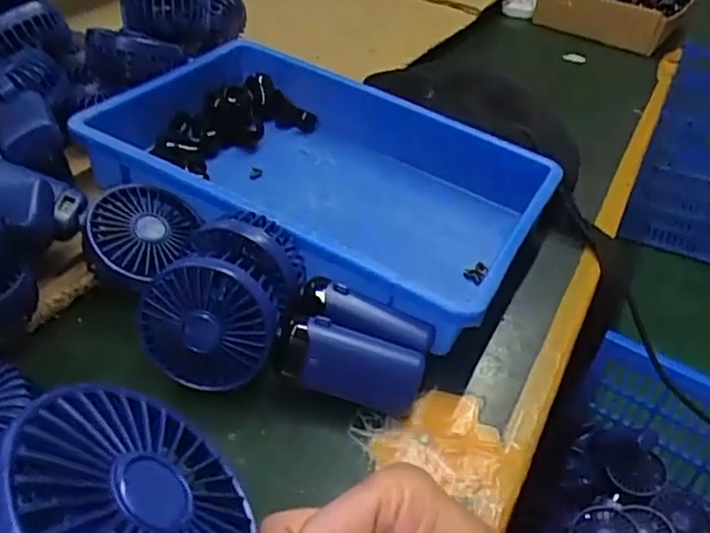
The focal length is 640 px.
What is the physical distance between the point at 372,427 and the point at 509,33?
33.41 inches

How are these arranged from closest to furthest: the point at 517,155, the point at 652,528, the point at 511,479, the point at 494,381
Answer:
the point at 511,479 < the point at 494,381 < the point at 517,155 < the point at 652,528

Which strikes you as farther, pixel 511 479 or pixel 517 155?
pixel 517 155

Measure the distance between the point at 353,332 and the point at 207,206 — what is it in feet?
0.514

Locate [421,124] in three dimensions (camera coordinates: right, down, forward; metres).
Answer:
(0.065, -0.139, 0.628)

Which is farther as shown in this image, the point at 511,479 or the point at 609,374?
the point at 609,374

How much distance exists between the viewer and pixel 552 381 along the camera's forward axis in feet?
1.523

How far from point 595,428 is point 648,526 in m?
0.206

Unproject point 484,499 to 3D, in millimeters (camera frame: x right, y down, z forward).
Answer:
(78, 140, 384)

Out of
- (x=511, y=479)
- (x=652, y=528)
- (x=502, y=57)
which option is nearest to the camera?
(x=511, y=479)

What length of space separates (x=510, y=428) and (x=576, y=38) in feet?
3.069

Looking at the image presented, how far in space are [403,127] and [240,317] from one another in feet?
1.028

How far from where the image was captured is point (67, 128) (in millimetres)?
520

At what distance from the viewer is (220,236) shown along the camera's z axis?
0.433m

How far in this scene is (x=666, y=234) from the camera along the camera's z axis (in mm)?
1793

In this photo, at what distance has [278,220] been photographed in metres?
0.460

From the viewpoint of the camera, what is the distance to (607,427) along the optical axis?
1.045 meters

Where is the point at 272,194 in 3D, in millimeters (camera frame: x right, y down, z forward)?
(-76, -67, 591)

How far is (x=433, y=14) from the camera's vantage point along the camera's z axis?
109.0 centimetres

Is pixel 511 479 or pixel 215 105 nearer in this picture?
pixel 511 479

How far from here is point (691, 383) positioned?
905 mm

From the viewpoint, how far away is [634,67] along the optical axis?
1004mm

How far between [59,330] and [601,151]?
0.912 meters
